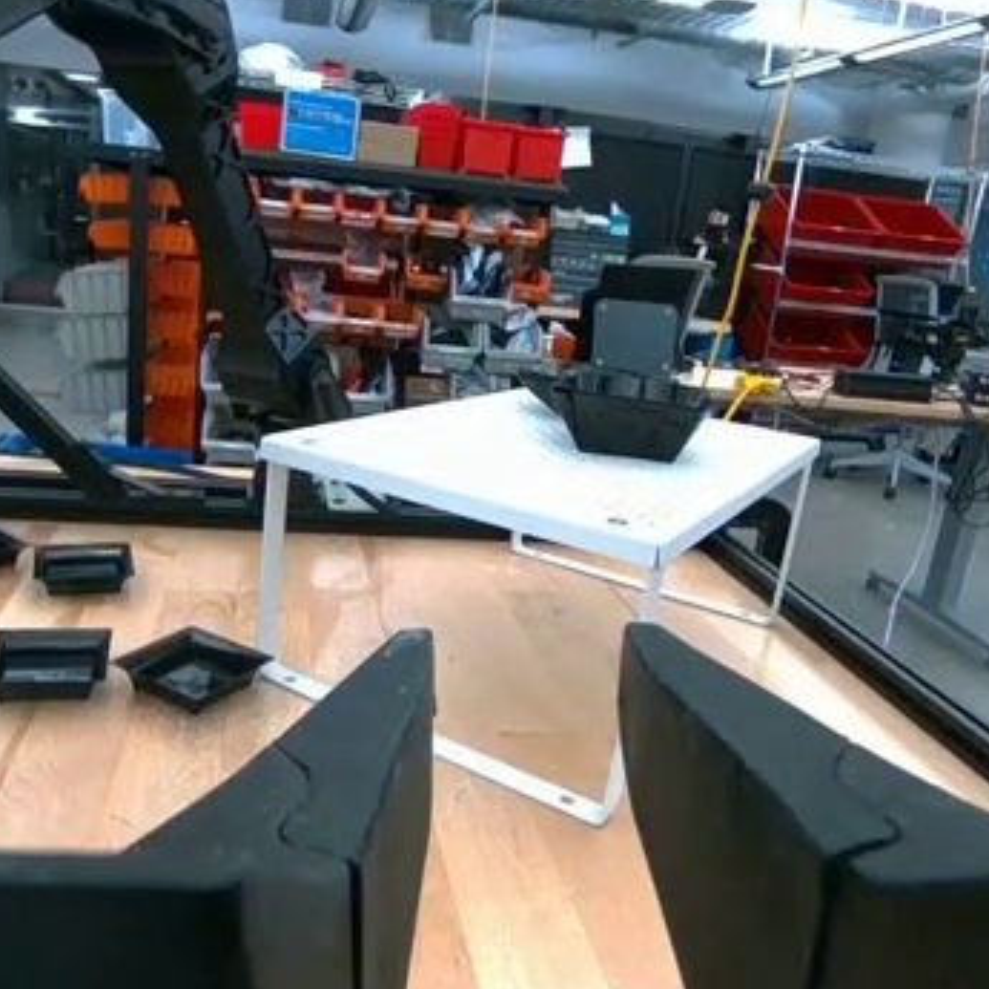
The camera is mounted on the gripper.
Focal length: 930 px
What left-right shift would put the TCP in line with the small square black plate seen at (190, 669), in millimetres? Count right as positive.
-141

Along the direction of approach, how far does the small square black plate seen at (190, 669) lie ahead of the tips, in millimetres?
348

wrist view, fingers at the small square black plate seen at (190, 669), up or down?
down

